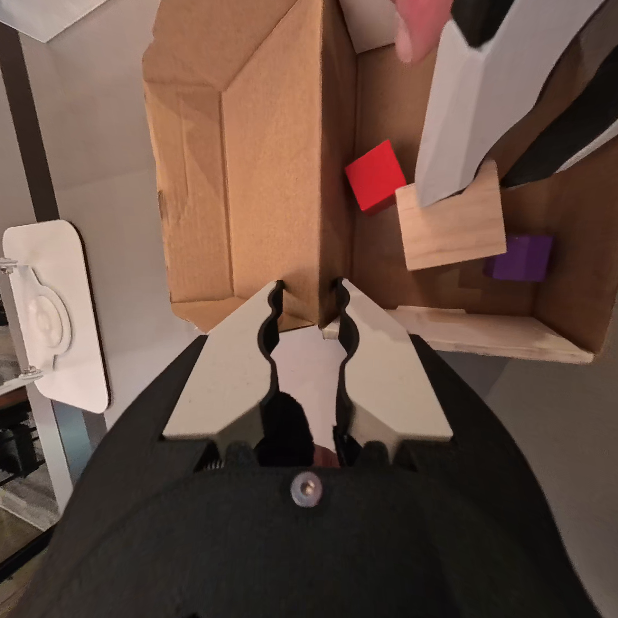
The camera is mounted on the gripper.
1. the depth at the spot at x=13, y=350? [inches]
~80.6 in
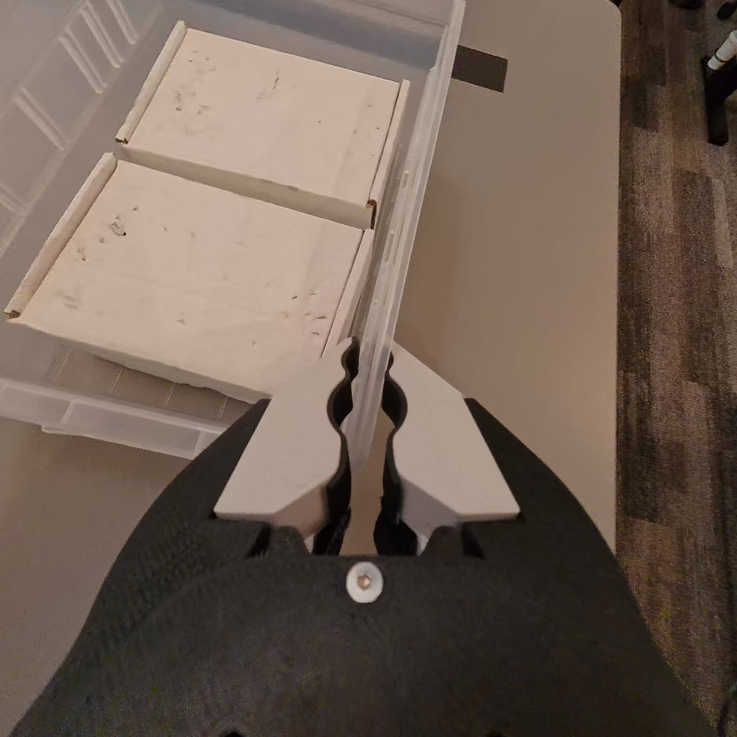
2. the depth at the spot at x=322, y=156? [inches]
~7.1 in
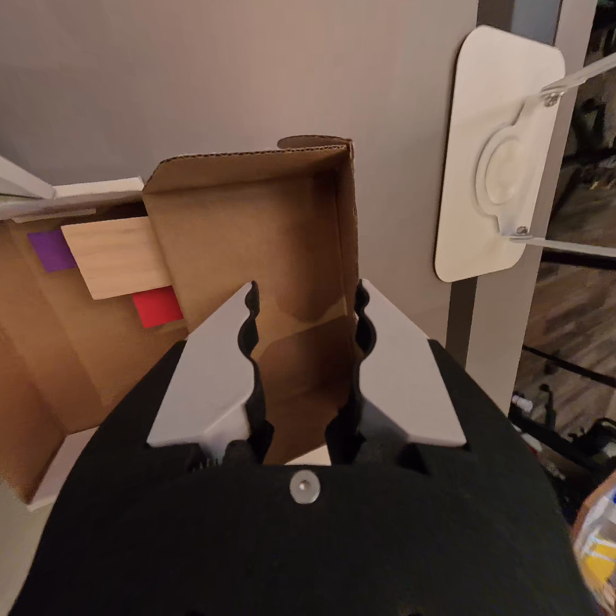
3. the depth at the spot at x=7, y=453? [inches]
~5.4 in
